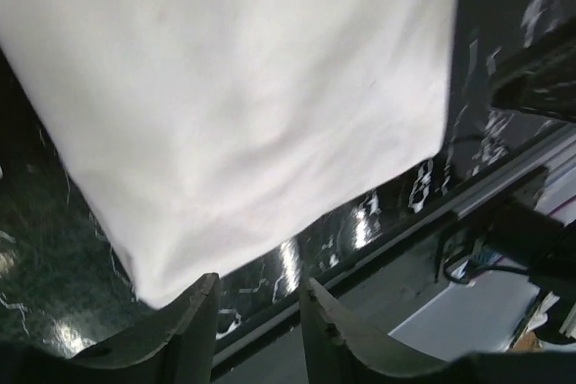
The cloth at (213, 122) — depth? -> Relative to the camera, the cloth sits at a depth of 18.8 centimetres.
is it lined up with the cloth within 4 centimetres or not
Return a boolean. -> True
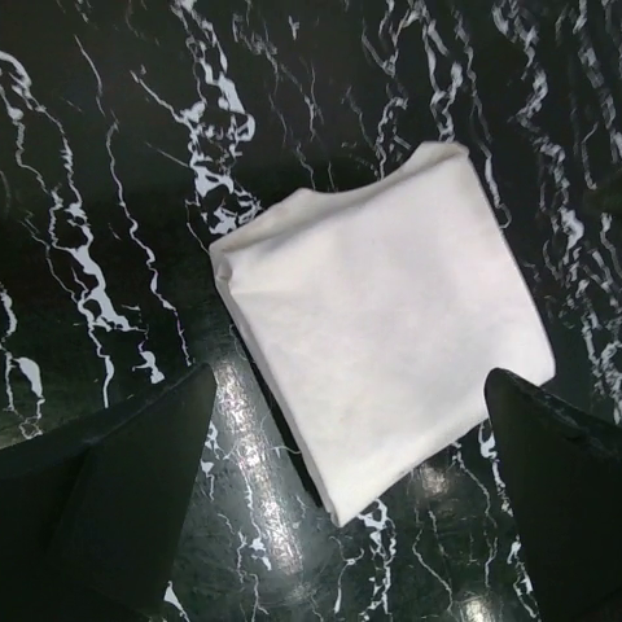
The cloth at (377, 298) — depth? -> Relative to the camera, the cloth sits at a depth of 38.6 centimetres.
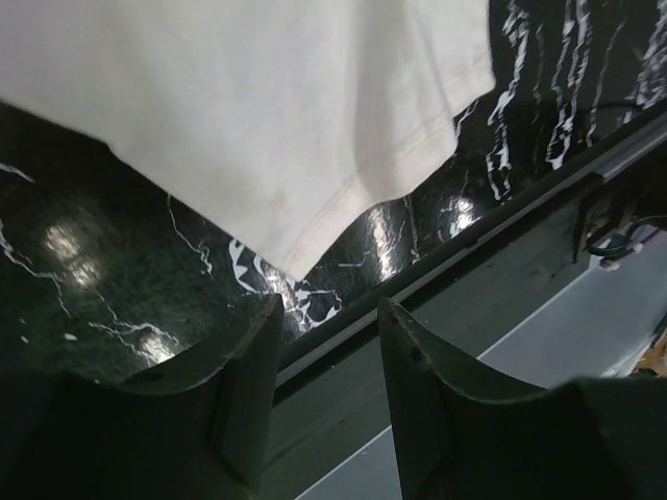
The cloth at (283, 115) — depth? -> Relative to the camera, the cloth sits at a depth of 16.9 centimetres.
